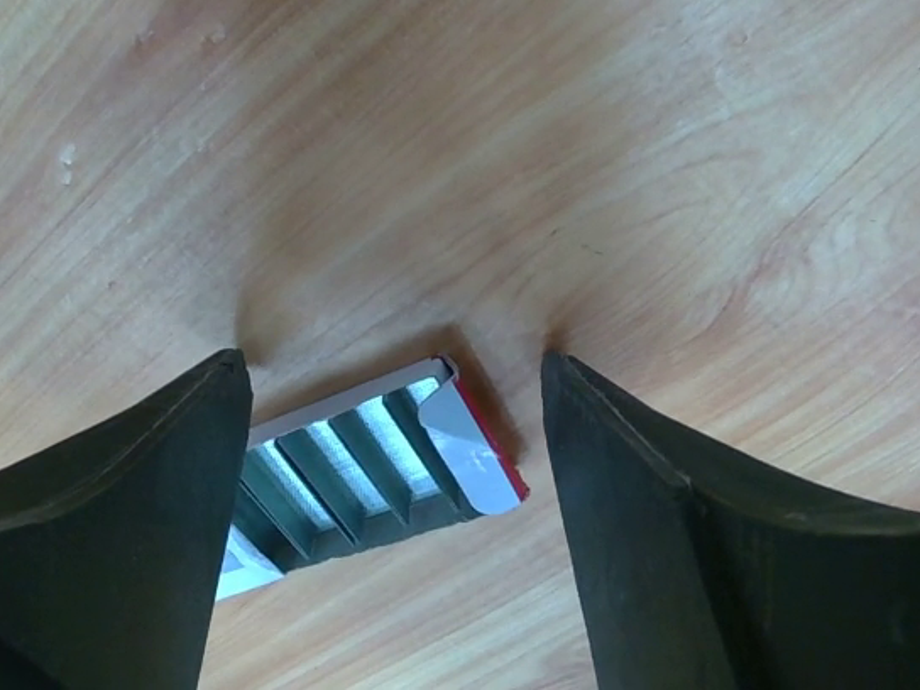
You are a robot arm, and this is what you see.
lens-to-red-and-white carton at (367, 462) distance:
0.157 m.
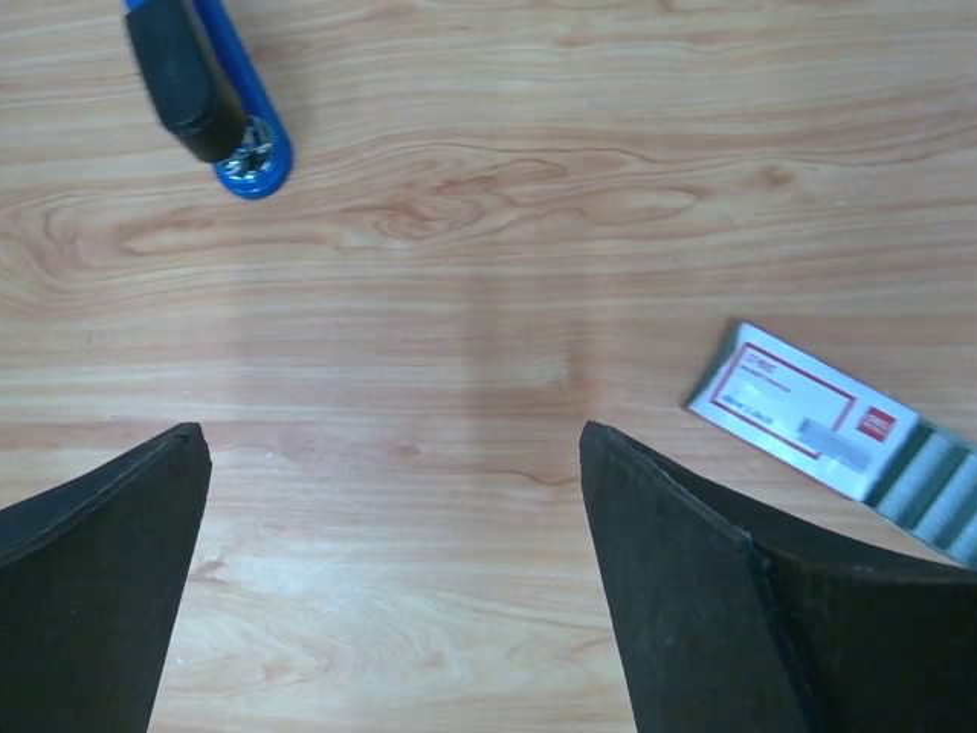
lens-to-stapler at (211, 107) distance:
0.240 m.
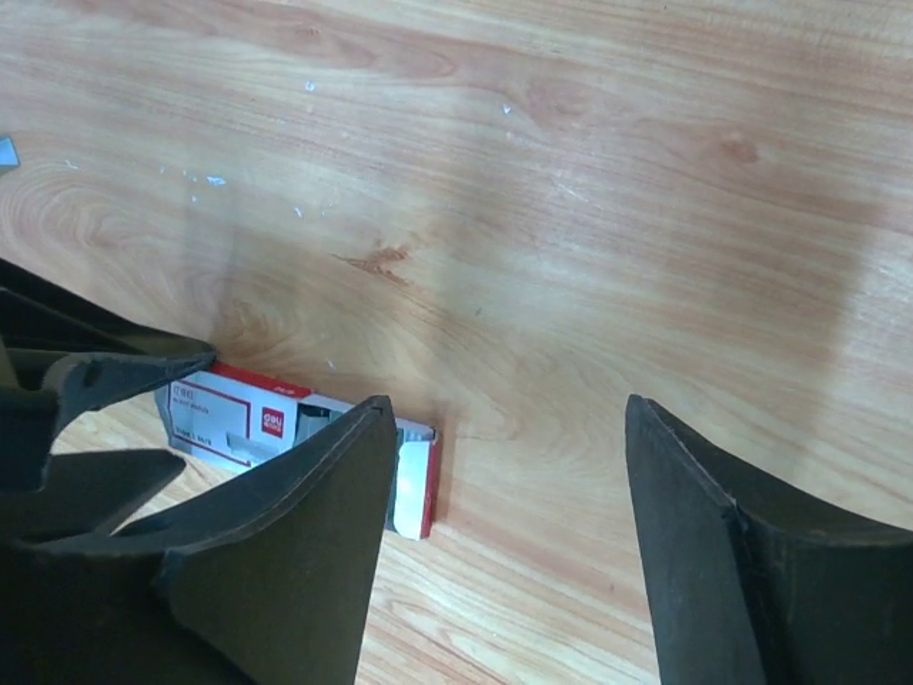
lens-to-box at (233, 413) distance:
0.225 m.
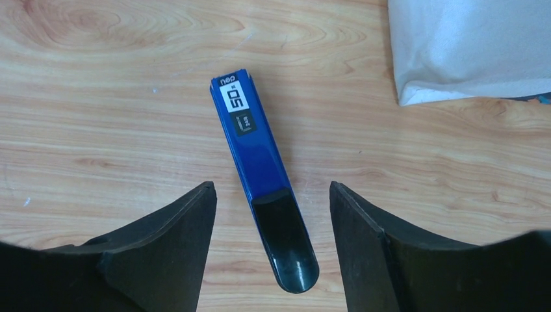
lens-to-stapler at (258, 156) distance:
0.171 m.
